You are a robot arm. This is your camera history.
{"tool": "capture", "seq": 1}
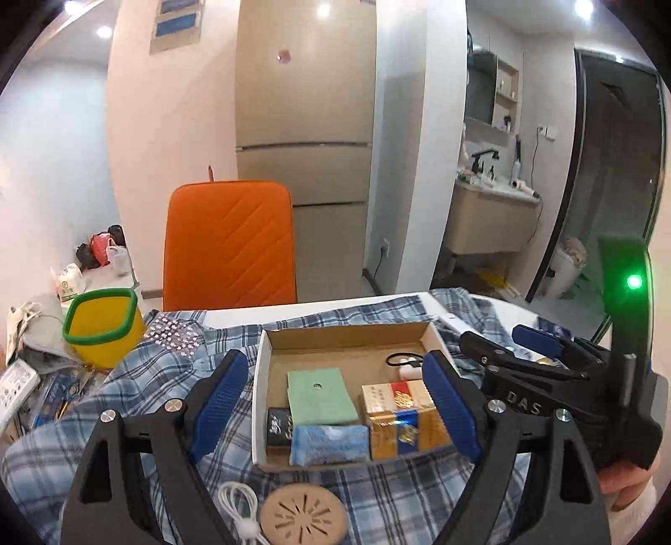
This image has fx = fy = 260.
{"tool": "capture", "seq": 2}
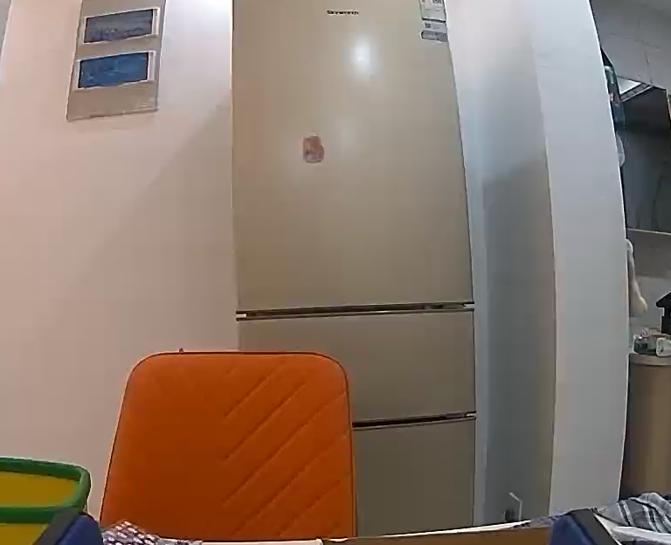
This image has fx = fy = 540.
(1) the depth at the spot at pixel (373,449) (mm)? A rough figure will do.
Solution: 1126 mm.
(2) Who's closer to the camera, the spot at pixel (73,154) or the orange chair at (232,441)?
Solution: Closer: the orange chair at (232,441)
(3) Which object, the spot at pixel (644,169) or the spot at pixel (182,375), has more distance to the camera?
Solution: The spot at pixel (644,169), by depth.
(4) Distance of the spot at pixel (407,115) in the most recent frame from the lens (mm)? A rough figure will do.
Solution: Looks like 1203 mm.
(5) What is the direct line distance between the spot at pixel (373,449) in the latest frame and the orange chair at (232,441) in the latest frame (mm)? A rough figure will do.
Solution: Just about 513 mm.
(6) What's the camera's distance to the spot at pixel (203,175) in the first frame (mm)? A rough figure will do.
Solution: Approximately 1250 mm.
